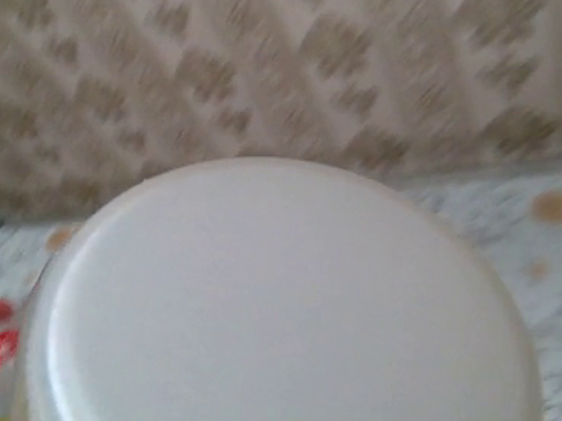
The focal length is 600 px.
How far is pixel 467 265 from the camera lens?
0.070m

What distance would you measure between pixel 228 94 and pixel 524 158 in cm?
30.7

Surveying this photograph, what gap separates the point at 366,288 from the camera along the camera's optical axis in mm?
67

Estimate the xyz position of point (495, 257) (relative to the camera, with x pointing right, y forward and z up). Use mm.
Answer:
(189, 534, -42)

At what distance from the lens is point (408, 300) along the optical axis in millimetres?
66

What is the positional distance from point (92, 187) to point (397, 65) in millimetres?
461

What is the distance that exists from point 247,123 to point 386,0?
211mm

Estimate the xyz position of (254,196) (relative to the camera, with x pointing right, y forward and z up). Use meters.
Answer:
(-0.003, 0.073, 0.002)

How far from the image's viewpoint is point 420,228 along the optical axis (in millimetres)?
74

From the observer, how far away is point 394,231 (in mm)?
73

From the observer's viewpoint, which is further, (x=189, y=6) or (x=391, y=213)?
(x=189, y=6)

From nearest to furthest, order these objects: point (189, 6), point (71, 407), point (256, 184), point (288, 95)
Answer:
1. point (71, 407)
2. point (256, 184)
3. point (189, 6)
4. point (288, 95)

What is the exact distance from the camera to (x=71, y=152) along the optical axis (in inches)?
30.06

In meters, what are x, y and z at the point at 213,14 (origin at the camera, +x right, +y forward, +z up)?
(-0.063, 0.550, 0.181)

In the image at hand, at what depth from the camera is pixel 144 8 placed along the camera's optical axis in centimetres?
56.1

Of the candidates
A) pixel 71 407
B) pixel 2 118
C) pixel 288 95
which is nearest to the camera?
pixel 71 407

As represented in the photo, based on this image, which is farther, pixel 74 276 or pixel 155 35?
pixel 155 35

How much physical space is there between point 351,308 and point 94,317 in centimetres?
2.7

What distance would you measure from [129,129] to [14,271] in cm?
27.7

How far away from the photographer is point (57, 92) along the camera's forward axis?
2.226ft

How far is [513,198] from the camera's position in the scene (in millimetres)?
566

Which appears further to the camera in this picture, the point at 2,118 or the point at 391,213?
the point at 2,118
